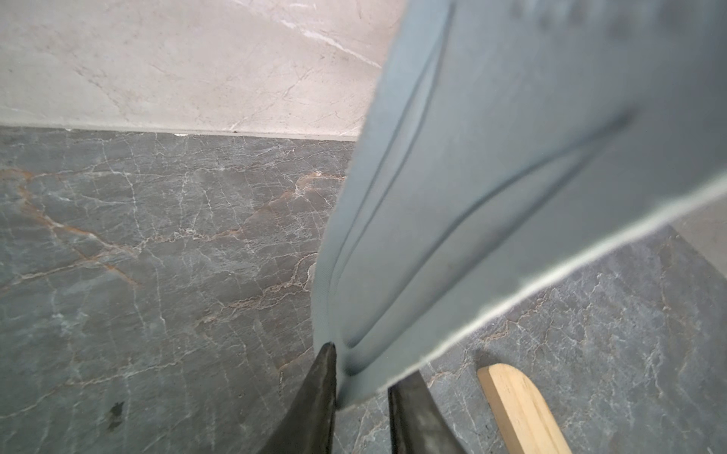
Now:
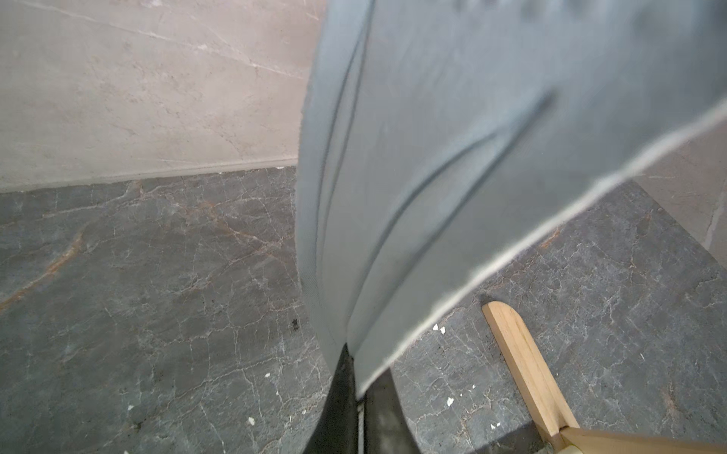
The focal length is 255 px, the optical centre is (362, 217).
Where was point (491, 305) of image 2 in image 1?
[493, 371]
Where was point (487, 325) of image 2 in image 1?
[486, 404]
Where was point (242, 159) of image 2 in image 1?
[119, 116]
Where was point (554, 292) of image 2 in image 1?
[579, 345]
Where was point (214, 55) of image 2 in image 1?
out of view
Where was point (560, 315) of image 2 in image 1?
[591, 383]
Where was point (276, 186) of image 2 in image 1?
[166, 159]
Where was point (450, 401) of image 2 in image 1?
out of view
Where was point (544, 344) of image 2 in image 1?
[575, 439]
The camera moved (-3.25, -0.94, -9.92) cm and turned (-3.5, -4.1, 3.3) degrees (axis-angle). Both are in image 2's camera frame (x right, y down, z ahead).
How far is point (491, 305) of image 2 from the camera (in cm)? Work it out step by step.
Same point in image 1: (493, 371)
Lens distortion: small, but non-square pixels can throw off triangulation
Depth ~ 25.0 cm
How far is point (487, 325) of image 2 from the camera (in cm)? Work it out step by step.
Same point in image 1: (486, 404)
Lens distortion: small, but non-square pixels can throw off triangulation
Depth ~ 25.0 cm
